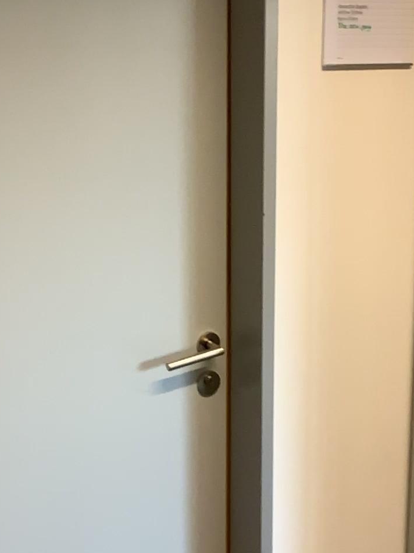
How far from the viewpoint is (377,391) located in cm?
199

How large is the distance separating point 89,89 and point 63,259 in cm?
32

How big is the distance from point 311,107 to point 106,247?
0.48 metres

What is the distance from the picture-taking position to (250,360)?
1865 millimetres

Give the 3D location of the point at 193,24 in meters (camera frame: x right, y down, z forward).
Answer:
(-0.02, -0.48, 1.76)

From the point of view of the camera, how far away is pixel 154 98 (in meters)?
1.76

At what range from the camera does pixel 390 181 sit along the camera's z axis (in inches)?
74.0

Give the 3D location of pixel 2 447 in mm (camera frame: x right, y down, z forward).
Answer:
(-387, 323, 1784)

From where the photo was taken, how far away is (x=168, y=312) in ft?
6.19

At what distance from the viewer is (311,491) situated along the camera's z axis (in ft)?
6.46

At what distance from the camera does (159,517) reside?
1985mm

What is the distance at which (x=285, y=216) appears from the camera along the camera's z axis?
5.91 feet

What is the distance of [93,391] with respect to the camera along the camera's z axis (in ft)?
6.04

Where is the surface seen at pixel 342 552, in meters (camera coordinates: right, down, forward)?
(0.30, 0.60, 2.05)
